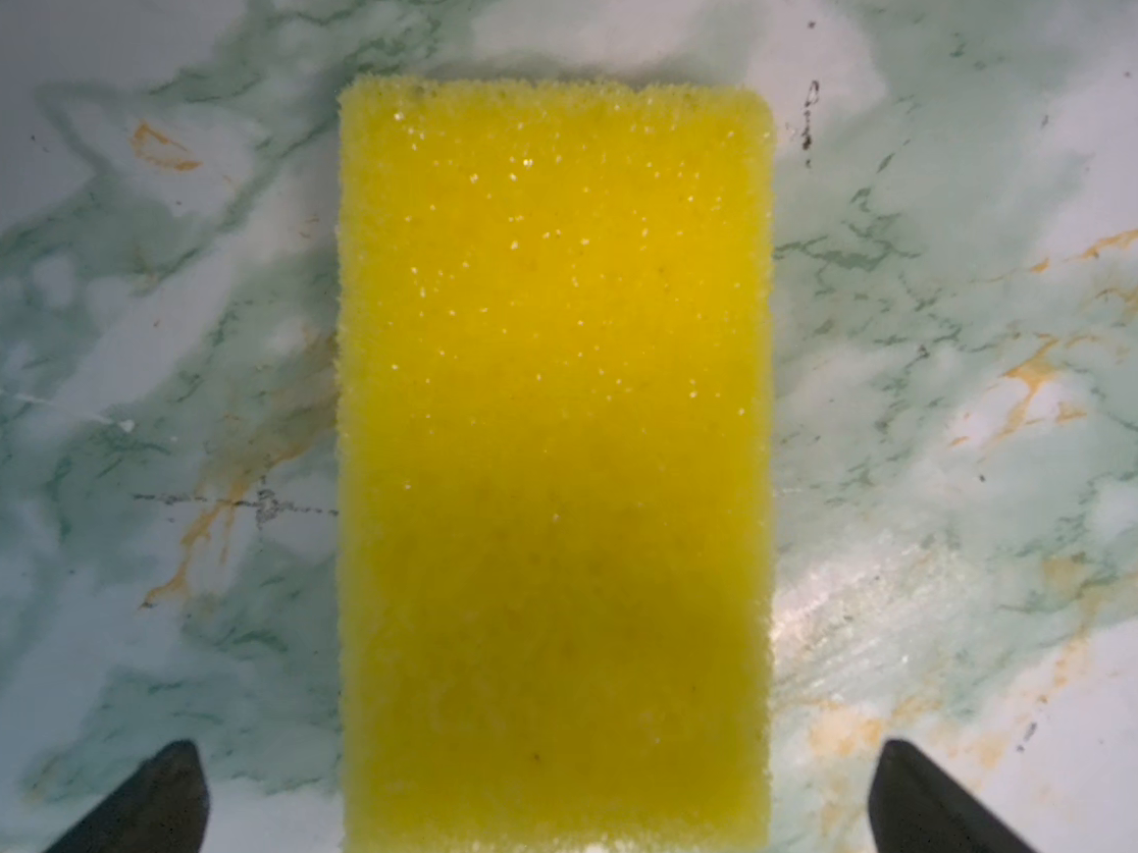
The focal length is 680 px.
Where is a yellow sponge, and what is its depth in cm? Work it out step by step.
Location: (556, 217)
Edges: (341, 473), (767, 473)
Size in pixels = 767 - 341 = 426 px
Real size ≈ 6.7 cm
Distance from the camera = focal length * real size / size in pixels = 680 * 6.7 / 426 = 10.7 cm
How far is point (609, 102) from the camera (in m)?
0.11
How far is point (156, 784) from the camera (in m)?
0.09
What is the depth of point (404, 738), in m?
0.10
